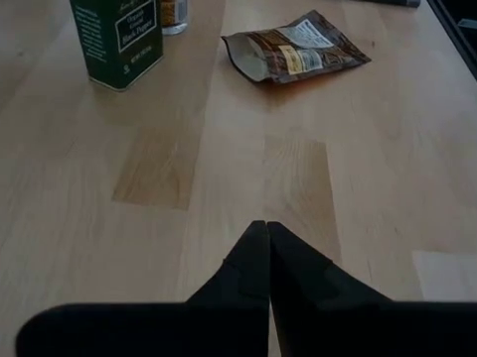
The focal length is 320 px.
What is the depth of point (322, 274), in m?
0.07
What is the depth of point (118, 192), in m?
0.18
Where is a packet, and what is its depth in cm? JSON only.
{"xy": [302, 50], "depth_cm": 25.8}
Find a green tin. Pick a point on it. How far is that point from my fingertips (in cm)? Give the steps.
Where the fingertips would meet: pixel (269, 238), depth: about 11.0 cm
Green tin: pixel (116, 23), depth: about 19.9 cm
Forward = object depth - fingertip depth = 19.9 - 11.0 = 8.9 cm
Right of the fingertips: about -8.7 cm
Down from the fingertips: about -11.8 cm
Total distance = sqrt(forward^2 + right^2 + down^2) = sqrt(8.9^2 + (-8.7)^2 + (-11.8)^2) = 17.2 cm
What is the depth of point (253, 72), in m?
0.25
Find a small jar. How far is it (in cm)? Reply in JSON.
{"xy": [172, 15], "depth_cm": 27.0}
